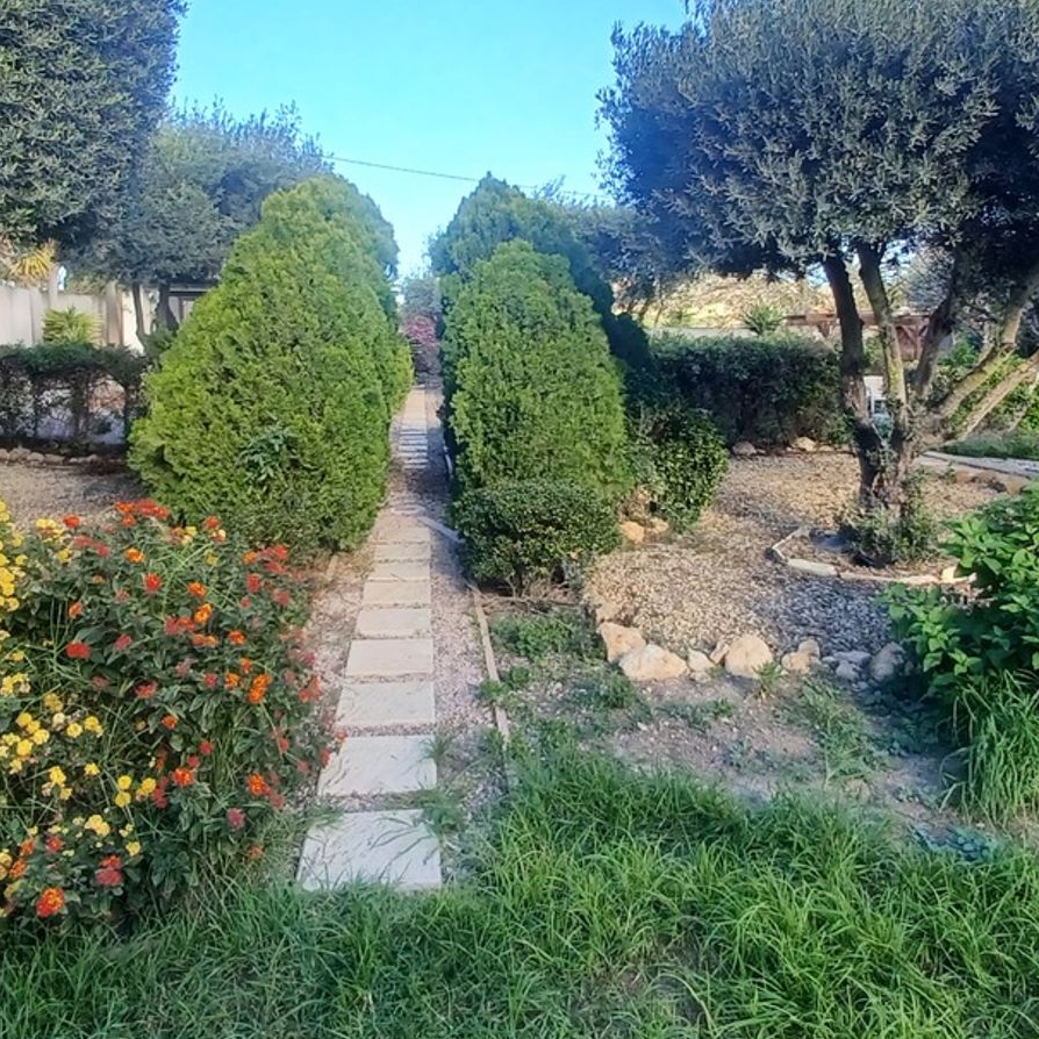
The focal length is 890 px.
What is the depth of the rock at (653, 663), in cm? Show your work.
Opposite edges: (618, 665), (687, 665)
True size: about 31.1 cm
Size in pixels = 687 - 618 = 69 px
Depth = focal length * true size / size in pixels = 890 * 31.1 / 69 = 401.1 cm
